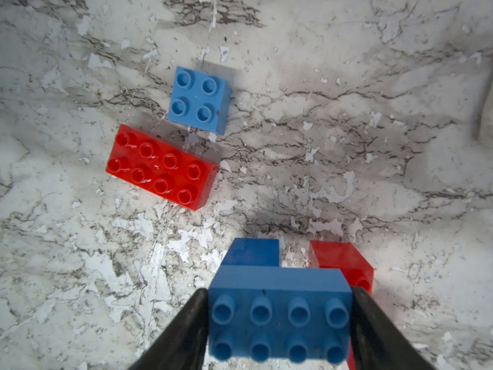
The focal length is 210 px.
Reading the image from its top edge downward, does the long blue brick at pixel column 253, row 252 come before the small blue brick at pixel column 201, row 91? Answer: no
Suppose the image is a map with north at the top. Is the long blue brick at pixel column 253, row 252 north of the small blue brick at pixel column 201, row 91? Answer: no
